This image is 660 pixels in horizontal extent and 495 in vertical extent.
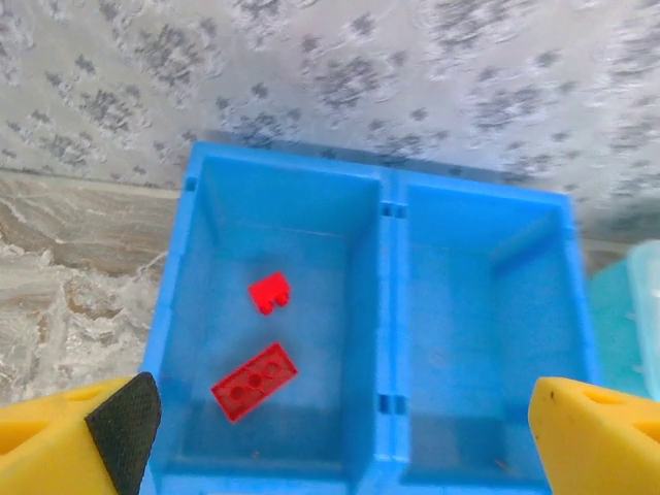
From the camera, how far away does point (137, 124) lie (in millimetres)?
321

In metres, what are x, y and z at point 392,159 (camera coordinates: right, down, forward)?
(0.050, -0.077, 0.351)

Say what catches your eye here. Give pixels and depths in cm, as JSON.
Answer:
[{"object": "blue bin", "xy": [384, 258], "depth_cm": 28.7}]

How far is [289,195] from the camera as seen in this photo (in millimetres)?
342

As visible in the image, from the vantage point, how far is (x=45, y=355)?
0.328 m

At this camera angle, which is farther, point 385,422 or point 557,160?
point 557,160

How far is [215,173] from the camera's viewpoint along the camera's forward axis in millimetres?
314

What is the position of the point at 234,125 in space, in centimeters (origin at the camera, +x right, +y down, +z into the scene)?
(-7.9, -9.7, 31.8)

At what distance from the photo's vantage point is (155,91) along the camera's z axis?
28.7 centimetres

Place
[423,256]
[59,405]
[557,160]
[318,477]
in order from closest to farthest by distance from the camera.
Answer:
[59,405]
[318,477]
[557,160]
[423,256]

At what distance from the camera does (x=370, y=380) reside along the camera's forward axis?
0.878 feet

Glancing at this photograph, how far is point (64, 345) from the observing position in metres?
0.333

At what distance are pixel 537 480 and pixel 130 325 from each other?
35.7 centimetres

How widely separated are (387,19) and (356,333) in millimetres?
223

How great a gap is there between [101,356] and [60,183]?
173 millimetres

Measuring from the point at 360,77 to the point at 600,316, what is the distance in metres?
0.337

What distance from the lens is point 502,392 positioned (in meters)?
0.374

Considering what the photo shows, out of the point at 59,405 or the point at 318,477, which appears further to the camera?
the point at 318,477
